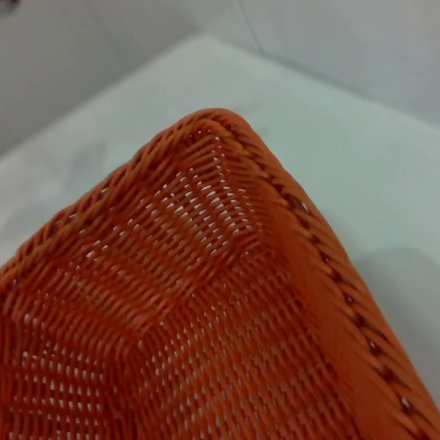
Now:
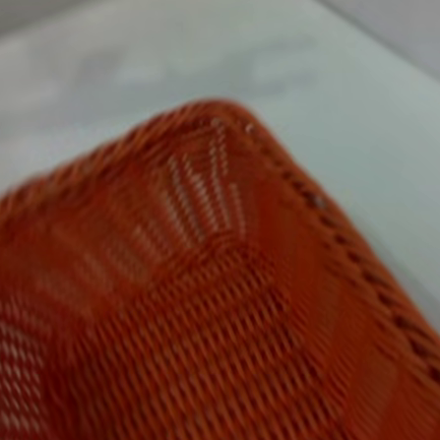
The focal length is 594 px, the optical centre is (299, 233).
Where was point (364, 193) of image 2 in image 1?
[362, 216]
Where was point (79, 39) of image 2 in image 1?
[98, 147]
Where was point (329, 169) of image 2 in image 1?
[330, 205]
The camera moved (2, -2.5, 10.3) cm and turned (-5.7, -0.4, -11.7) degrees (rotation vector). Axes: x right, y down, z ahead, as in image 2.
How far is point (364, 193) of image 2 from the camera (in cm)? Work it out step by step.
In image 1: (362, 216)
Lens distortion: small
Without the rotation = (362, 216) rotated by (5.7, 0.4, 11.7) degrees = (375, 171)
Disparity in y = 171 − 193 = -22 px
Pixels from centre = 171 − 233 = -62 px
Depth = (focal length × move down − pixels from centre × move ahead) / disparity = (594 × (-2.5) − (-62) × 10.3) / (-22) = (-1485 − (-638.6)) / (-22) = -846.4 / (-22) = 38.5 cm
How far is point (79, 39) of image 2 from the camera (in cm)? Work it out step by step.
In image 1: (98, 147)
Lens distortion: small
Without the rotation = (98, 147) rotated by (5.7, 0.4, 11.7) degrees = (126, 46)
Disparity in x = 126 − 79 = 47 px
Pixels from centre = 126 − 299 = -173 px
Depth = (focal length × move right − pixels from centre × move ahead) / disparity = (594 × 2 − (-173) × 10.3) / 47 = (1188 − (-1781.9)) / 47 = 2969.9 / 47 = 63.2 cm
